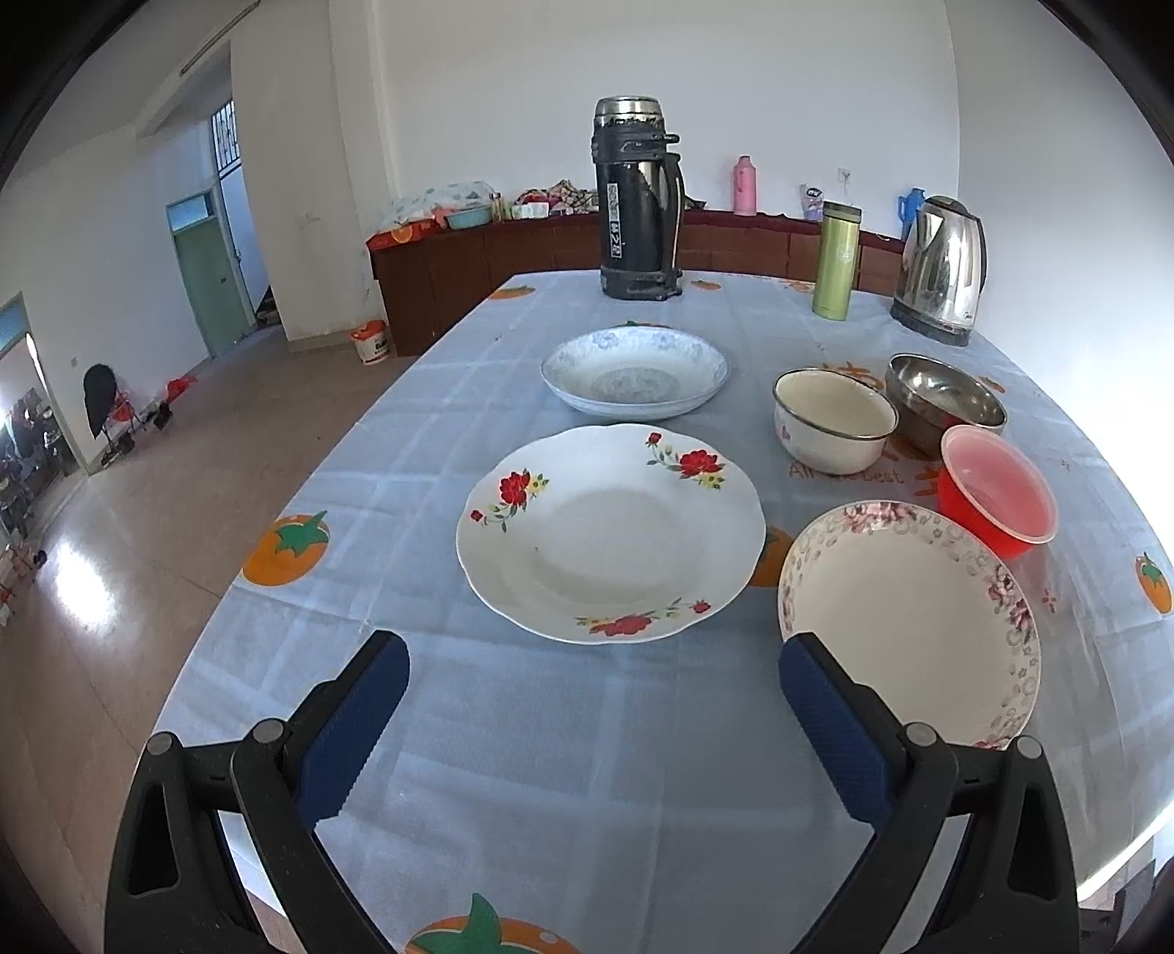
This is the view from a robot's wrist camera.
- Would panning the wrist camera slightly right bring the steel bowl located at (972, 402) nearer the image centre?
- Yes.
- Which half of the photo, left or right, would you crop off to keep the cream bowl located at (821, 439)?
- Left.
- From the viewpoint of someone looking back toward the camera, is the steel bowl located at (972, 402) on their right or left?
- Left.
